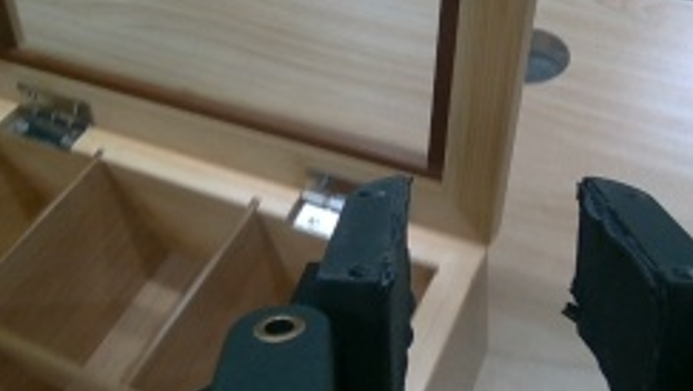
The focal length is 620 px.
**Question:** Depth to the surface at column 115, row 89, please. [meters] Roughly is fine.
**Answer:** Somewhere near 0.24 m.

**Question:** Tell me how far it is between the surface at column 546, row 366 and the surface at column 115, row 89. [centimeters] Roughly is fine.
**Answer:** ~19 cm

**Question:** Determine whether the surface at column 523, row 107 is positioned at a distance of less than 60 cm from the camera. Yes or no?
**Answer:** yes

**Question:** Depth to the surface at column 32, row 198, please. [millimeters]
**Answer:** That's 310 mm.

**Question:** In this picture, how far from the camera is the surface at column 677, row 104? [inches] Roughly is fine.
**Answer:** The surface at column 677, row 104 sits about 12 in away.

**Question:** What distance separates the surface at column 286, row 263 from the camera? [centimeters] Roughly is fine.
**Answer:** 23 cm from the camera.

